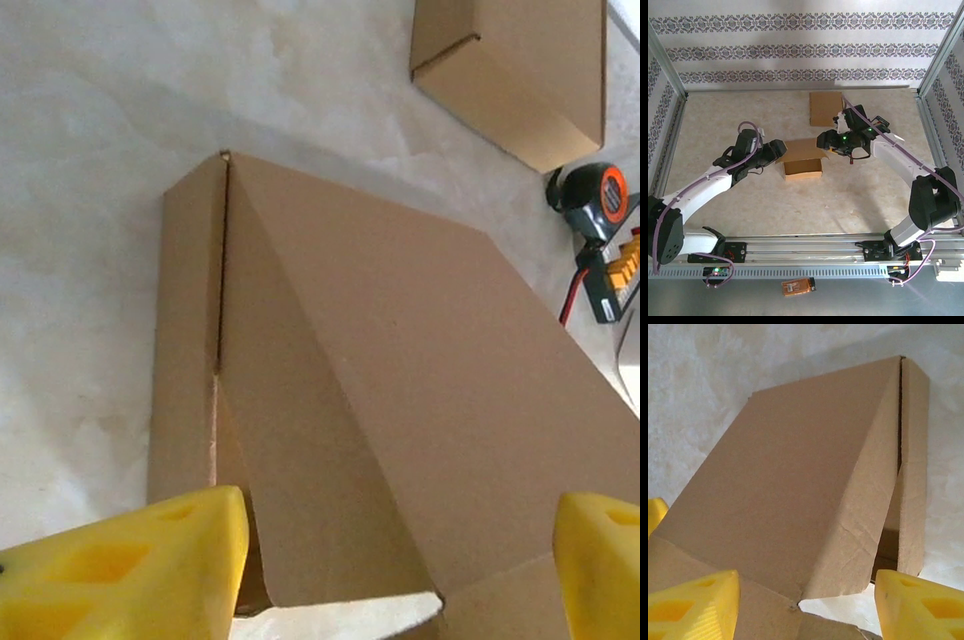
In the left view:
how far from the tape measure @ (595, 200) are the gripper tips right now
14.6 in
